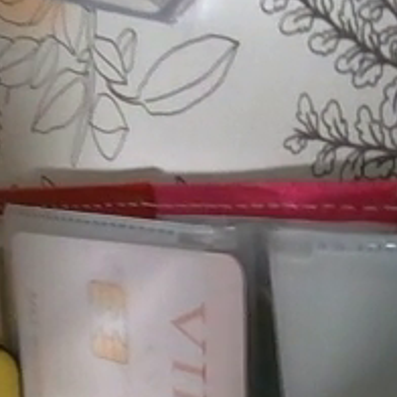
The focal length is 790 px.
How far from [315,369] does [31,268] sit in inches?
2.22

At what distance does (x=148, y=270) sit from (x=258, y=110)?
0.080 ft

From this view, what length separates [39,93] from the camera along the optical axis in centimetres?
13.5

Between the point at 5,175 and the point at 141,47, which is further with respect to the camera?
the point at 5,175

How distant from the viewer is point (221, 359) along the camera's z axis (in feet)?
0.298

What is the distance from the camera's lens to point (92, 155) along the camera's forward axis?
0.126 m

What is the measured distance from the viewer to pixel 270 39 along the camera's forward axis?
9.7cm

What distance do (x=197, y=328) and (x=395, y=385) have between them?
0.086ft

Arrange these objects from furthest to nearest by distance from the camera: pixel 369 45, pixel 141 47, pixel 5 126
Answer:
pixel 5 126, pixel 141 47, pixel 369 45

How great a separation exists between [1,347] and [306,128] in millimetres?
70

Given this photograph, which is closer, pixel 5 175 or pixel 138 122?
pixel 138 122

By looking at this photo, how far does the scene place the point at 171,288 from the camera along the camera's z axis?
0.321 feet

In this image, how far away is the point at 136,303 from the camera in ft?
0.341

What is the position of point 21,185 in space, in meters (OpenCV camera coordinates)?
(-0.032, -0.002, 0.144)

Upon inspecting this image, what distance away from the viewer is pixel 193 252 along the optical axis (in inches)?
3.73

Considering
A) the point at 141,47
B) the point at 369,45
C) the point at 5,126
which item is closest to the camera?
the point at 369,45

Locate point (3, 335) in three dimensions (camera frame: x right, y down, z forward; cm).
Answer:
(-3.4, 2.4, 13.6)

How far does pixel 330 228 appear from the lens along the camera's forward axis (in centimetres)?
8.5

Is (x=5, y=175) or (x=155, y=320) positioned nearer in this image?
(x=155, y=320)

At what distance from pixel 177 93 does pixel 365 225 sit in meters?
0.038

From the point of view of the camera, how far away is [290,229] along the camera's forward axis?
8.7 cm

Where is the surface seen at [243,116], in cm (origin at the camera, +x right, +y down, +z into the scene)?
(0.6, -1.0, 10.2)
